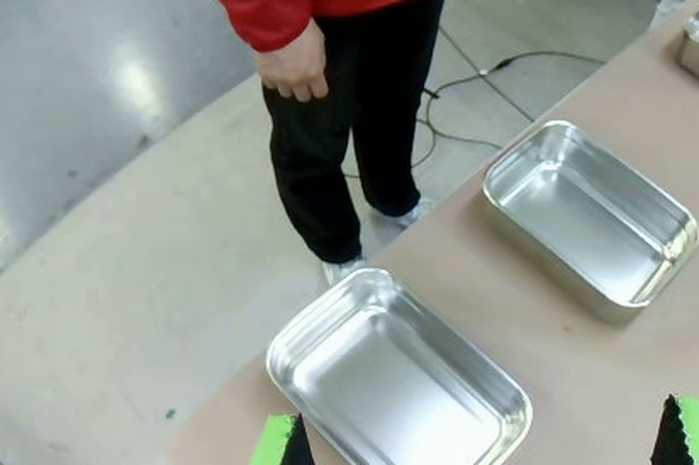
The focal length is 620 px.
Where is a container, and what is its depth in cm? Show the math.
Pixel: (601, 226)
Edge pixels: (512, 147), (666, 284)
Span in pixels = √((666 - 512)² + (284 - 147)²) = 206 px
True span ≈ 19.0 cm
Depth = focal length × true span / span in pixels = 620 × 19.0 / 206 = 57.2 cm
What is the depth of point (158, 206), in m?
1.62
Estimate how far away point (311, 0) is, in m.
0.73
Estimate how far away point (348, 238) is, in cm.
141.3
